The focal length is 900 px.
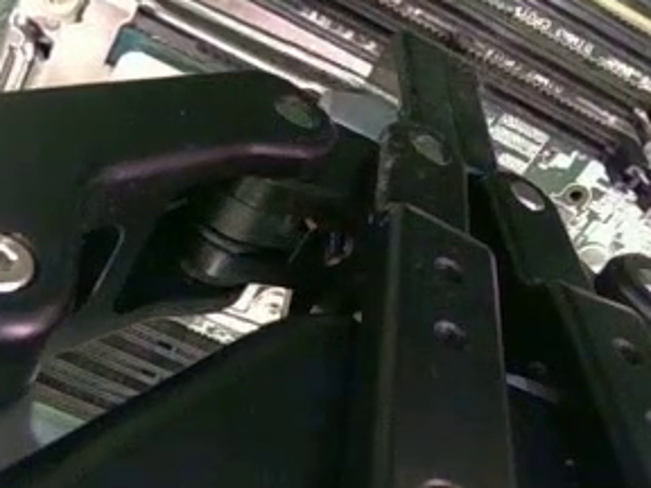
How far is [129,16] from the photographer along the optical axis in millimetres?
170

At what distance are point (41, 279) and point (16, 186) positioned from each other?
0.038 ft

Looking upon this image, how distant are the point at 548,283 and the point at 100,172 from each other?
2.07 inches

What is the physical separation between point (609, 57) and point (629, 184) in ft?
0.083

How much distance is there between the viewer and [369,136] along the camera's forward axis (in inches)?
5.16

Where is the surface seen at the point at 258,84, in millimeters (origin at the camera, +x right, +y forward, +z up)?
(-9, 116, 21)

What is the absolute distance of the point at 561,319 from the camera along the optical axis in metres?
0.100

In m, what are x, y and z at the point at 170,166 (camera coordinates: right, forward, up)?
(-0.017, 0.097, 0.009)

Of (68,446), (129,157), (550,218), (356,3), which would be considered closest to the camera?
(68,446)

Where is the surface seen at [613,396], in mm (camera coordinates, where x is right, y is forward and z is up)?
(28, 88, -15)

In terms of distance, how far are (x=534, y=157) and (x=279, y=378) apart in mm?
122

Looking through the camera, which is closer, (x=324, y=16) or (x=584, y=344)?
(x=584, y=344)

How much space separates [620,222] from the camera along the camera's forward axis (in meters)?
0.198

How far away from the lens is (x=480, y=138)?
13.8cm

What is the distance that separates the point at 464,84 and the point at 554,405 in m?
0.069

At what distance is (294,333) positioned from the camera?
0.292ft

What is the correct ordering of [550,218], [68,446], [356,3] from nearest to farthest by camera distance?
[68,446]
[550,218]
[356,3]

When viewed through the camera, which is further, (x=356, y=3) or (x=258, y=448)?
(x=356, y=3)

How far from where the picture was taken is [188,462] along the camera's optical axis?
7.2cm

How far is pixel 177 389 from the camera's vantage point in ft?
0.255

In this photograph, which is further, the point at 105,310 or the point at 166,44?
the point at 166,44

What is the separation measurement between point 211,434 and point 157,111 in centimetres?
4.2

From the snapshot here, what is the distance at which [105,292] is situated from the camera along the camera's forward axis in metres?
0.101
